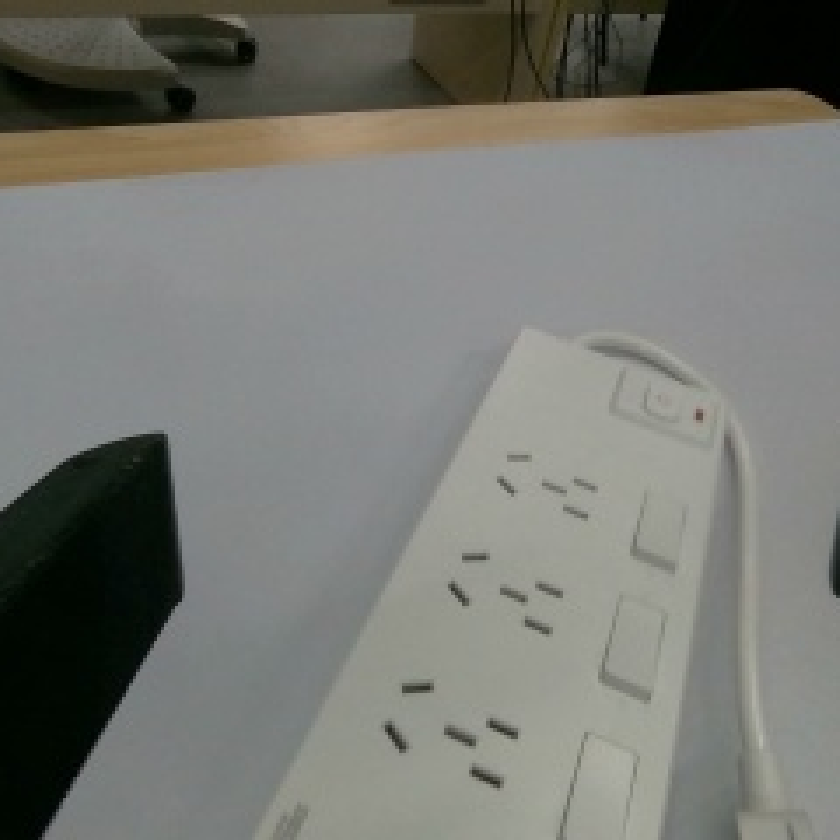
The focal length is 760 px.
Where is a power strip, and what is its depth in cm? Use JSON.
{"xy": [495, 726], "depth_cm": 18.8}
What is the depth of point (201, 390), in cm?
28.7
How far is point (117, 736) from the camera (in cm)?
19.6
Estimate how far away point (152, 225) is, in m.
0.356
